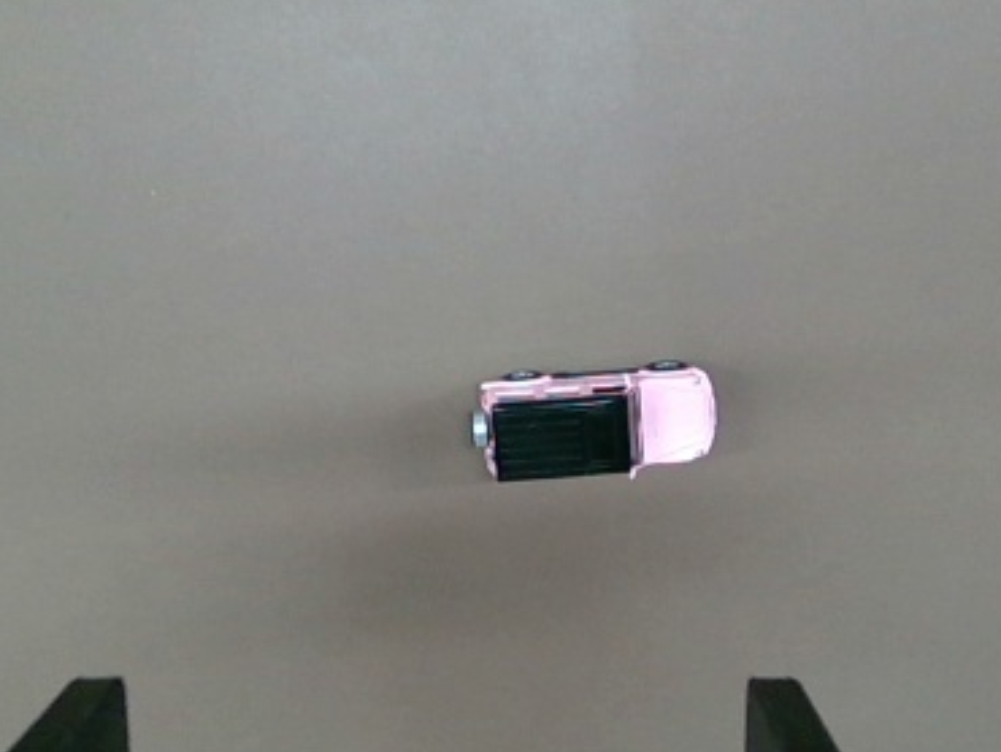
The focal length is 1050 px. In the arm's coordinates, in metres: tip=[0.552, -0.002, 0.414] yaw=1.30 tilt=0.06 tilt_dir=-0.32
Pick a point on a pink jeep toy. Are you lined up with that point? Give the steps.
Pink jeep toy: pixel (593, 428)
Going straight down, the gripper lands at: (490, 298)
Error right in the image ≈ 0.053 m
Error up in the image ≈ -0.061 m
Image right, in the arm's axes = (cos(yaw), sin(yaw)) = (cos(1.30), sin(1.30)) = (0.267, 0.964)
Image up, in the arm's axes = (-sin(yaw), cos(yaw)) = (-0.964, 0.267)
Move = error right · image right + error up · image up = 0.053 · (0.267, 0.964) + (-0.061) · (-0.964, 0.267) = (0.073, 0.035) m
Target = tip + move = (0.552, -0.002) + (0.073, 0.035) = (0.625, 0.033) m
Length of the move = √(0.073² + 0.035²) = 0.081 m
Lined up (within 0.02 m)? 0.081 ≥ 0.02, so no
